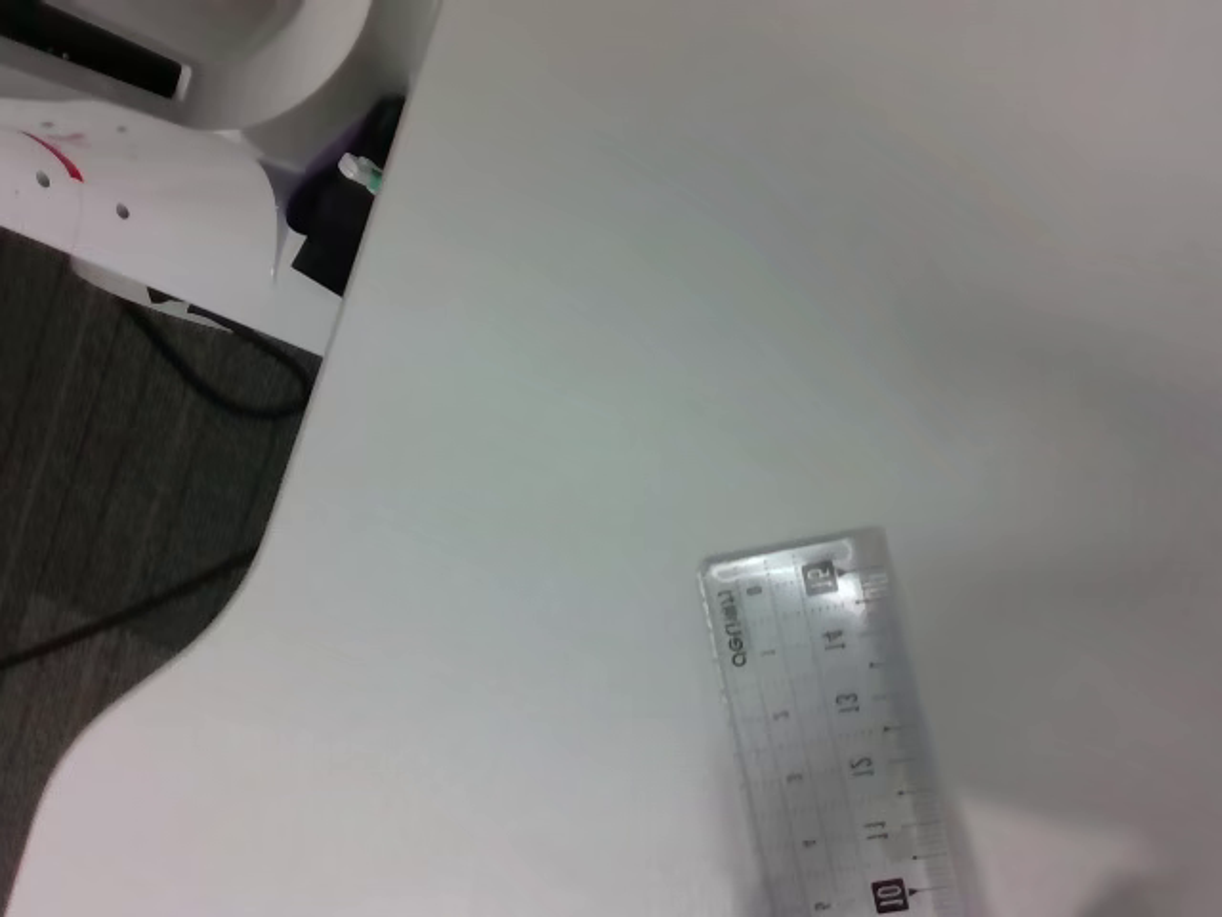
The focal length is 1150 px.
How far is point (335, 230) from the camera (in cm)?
64.7
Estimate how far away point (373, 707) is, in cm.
20.2
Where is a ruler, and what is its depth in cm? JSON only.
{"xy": [831, 747], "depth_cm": 18.8}
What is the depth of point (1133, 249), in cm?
17.5
